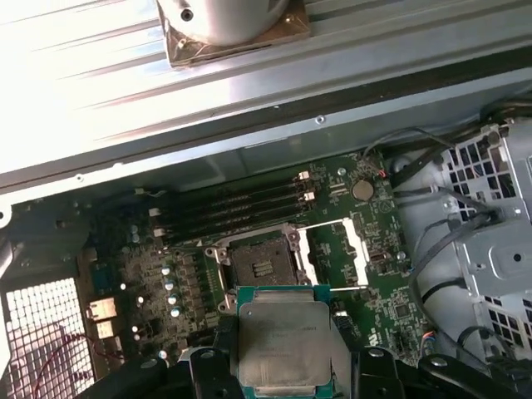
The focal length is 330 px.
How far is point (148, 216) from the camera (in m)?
0.33
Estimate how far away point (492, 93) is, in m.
0.24
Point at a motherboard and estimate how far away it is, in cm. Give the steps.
Location: (291, 214)
Edges: (115, 309), (406, 254)
Span in pixels = sqrt((406 - 115)^2 + (309 - 254)^2) = 296 px
Actual span ≈ 28.2 cm
Depth = focal length * actual span / span in pixels = 330 * 28.2 / 296 = 31.4 cm
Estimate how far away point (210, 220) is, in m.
0.33
